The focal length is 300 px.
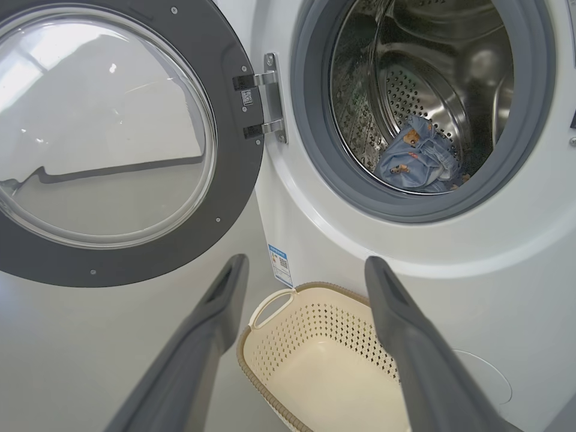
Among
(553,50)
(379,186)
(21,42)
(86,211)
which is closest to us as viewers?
(553,50)

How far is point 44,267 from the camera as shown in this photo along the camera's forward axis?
398mm

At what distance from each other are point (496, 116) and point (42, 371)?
1022 millimetres

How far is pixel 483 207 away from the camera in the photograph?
12.66 inches

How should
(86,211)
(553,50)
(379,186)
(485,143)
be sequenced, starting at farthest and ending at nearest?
(485,143) → (379,186) → (86,211) → (553,50)

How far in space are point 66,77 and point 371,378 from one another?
62.8cm

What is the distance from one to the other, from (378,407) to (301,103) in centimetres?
50.5

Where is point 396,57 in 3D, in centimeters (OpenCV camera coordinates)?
(22.5, -33.1, 59.8)

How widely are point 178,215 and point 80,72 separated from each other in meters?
0.213

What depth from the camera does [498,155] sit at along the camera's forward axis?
0.283m

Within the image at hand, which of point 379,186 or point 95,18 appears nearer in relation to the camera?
point 95,18

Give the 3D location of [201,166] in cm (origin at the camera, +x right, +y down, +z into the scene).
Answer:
(-12.7, -7.3, 43.5)

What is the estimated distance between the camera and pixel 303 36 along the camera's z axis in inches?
15.21

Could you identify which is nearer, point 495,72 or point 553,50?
point 553,50

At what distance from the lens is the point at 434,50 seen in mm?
559

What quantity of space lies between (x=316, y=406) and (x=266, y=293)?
0.955 ft

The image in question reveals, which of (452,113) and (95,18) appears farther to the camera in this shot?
(452,113)

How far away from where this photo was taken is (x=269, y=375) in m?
0.532

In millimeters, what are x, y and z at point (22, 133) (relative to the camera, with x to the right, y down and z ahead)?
(-299, -93, 328)

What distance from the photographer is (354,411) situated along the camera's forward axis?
1.562ft

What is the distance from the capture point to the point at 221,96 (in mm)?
412

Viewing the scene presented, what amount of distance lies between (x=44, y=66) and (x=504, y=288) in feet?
1.869

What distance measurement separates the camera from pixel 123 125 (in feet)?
1.203
